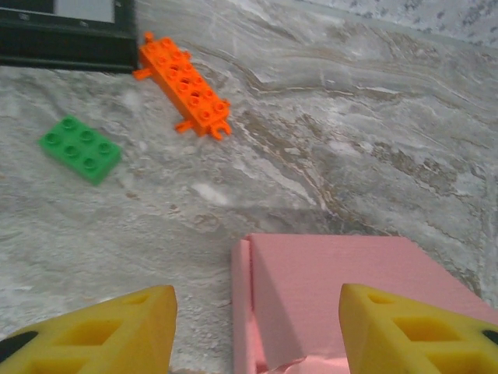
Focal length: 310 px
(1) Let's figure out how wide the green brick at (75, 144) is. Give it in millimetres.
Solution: 33 mm
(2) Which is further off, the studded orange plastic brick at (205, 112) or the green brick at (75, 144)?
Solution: the studded orange plastic brick
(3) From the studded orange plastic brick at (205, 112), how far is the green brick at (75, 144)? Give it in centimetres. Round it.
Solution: 11 cm
